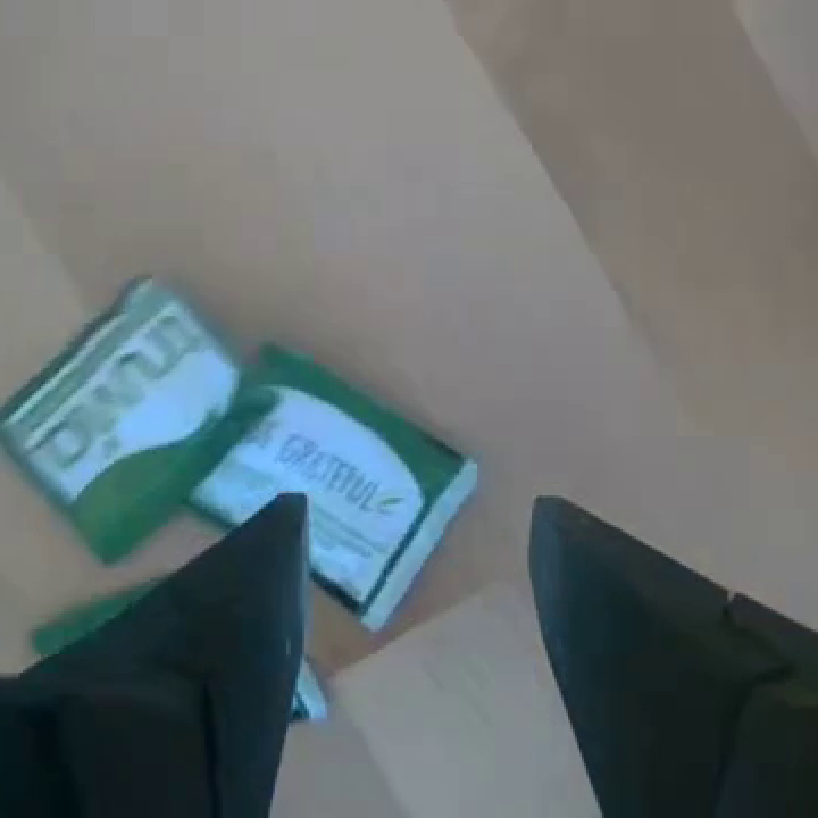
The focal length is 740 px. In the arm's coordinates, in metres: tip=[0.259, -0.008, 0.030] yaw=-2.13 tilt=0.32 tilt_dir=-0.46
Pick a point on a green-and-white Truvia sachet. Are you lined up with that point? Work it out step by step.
Green-and-white Truvia sachet: at (337, 451)
Spot straight below the gripper: (408, 491)
Gap right in the picture ≈ -0.015 m
Gap up in the picture ≈ 0.008 m
Picture right, in the arm's axes = (cos(yaw), sin(yaw)) = (cos(-2.13), sin(-2.13)) = (-0.531, -0.848)
Picture up, in the arm's axes = (-sin(yaw), cos(yaw)) = (0.848, -0.531)
Move = gap right · picture right + gap up · picture up = -0.015 · (-0.531, -0.848) + 0.008 · (0.848, -0.531) = (0.015, 0.008) m
Target = tip + move = (0.259, -0.008) + (0.015, 0.008) = (0.274, 0.000) m
Distance to move = √(0.015² + 0.008²) = 0.017 m
Lined up (within 0.02 m)? 0.017 < 0.02, so yes
